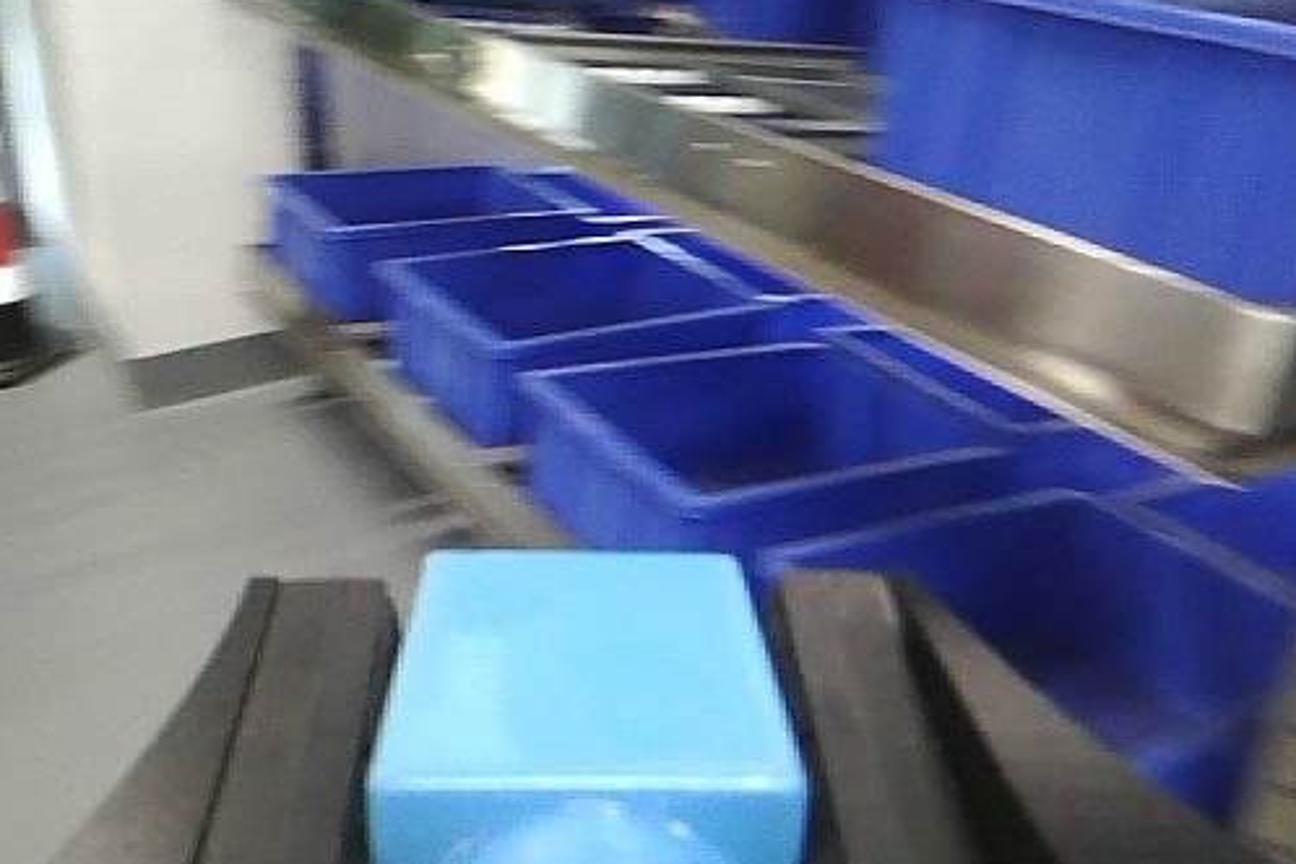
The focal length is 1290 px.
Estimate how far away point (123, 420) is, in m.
2.512
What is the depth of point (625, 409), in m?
1.510
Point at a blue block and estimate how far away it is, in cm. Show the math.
Position in the image: (589, 740)
Edges: (370, 767), (802, 767)
Apparent size = 802 − 370 = 432 px
Physical size ≈ 3.0 cm
Depth = focal length × physical size / apparent size = 1290 × 3.0 / 432 = 9.0 cm
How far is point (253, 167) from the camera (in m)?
2.388
